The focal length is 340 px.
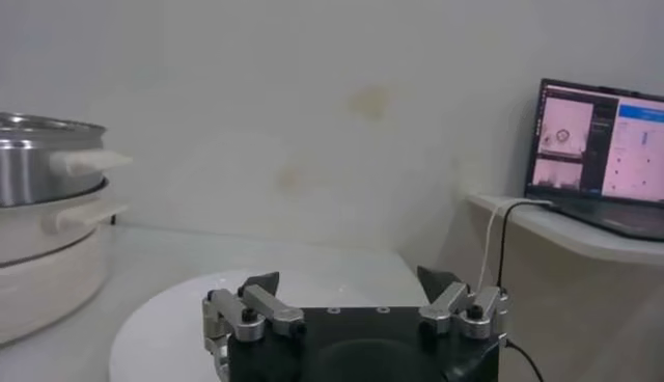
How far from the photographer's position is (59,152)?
35.4 centimetres

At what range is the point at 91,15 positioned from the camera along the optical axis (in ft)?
2.182

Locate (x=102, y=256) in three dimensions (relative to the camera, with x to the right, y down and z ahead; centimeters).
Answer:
(-31.9, 8.2, 46.4)

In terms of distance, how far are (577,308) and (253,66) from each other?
3.079 feet

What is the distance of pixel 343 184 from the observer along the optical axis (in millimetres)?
744

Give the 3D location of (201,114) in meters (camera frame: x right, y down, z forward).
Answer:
(-0.275, -0.171, 0.705)

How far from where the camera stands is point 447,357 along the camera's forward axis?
5.24 inches

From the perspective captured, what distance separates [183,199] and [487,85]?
69.2cm

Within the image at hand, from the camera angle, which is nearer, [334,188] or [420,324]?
[420,324]

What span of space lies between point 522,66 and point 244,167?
2.065 feet

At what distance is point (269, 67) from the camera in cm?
68.6

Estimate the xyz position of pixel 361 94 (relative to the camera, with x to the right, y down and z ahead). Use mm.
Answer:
(56, -212, 709)

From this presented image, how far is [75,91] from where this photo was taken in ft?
2.242

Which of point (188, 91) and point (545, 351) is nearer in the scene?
point (188, 91)

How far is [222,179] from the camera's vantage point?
723 mm

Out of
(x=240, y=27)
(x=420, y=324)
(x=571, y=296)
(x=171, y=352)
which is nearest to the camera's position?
(x=420, y=324)

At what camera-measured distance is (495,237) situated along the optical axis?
0.741 m

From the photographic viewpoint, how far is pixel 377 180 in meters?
0.748

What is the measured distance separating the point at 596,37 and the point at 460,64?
0.305 meters

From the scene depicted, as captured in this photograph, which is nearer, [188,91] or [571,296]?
[188,91]

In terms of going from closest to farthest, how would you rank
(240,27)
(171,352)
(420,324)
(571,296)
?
(420,324) < (171,352) < (240,27) < (571,296)

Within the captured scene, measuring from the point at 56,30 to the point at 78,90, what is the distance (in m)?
0.117

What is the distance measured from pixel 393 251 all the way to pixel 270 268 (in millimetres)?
299
